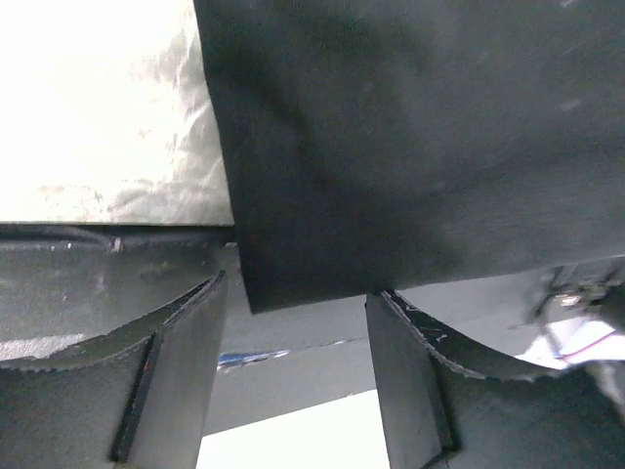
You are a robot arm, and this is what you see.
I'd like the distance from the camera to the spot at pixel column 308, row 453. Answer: About 26.8 centimetres.
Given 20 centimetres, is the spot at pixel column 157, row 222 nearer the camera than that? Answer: Yes.
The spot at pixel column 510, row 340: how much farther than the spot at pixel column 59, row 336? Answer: About 19.6 centimetres.
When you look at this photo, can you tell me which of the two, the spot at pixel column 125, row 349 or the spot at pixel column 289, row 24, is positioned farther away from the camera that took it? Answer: The spot at pixel column 289, row 24.
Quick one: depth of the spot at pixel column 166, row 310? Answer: About 10.3 centimetres.
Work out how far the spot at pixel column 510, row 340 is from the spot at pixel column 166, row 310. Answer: About 31.9 centimetres.
